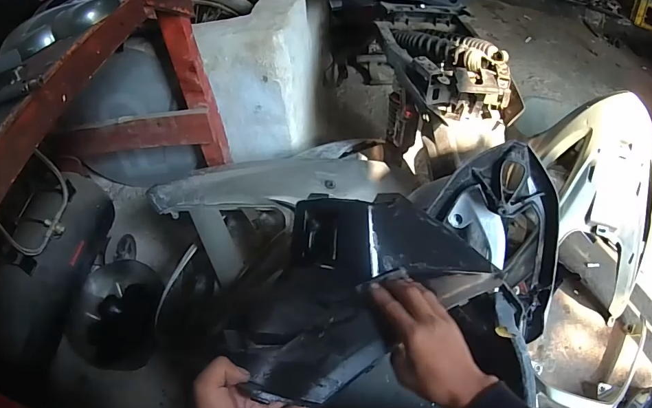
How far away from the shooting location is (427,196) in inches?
32.85

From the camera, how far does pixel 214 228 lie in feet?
2.493

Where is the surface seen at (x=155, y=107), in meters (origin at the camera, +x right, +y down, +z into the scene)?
(-0.410, -0.254, 0.974)

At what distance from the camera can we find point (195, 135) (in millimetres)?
952

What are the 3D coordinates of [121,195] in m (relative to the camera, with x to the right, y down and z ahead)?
(-0.593, -0.048, 1.146)

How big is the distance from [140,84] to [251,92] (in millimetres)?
276

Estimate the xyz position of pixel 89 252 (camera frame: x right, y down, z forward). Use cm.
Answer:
(-52.3, 8.5, 83.1)

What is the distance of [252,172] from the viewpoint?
0.837 metres

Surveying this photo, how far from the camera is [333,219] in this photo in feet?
1.730

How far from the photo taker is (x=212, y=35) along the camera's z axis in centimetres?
85.4

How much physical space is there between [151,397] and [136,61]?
29.99 inches

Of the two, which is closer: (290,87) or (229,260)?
(229,260)

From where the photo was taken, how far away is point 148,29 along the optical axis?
0.838 meters

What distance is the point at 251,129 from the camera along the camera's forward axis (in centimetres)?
101.7

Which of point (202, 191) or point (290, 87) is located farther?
point (290, 87)

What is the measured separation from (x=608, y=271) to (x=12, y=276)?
1.407 metres

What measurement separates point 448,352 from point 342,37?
1.358 m

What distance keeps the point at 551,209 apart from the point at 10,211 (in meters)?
1.054

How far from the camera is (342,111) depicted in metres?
1.356

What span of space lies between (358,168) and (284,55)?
29.8 cm

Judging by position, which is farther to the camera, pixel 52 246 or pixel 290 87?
pixel 290 87
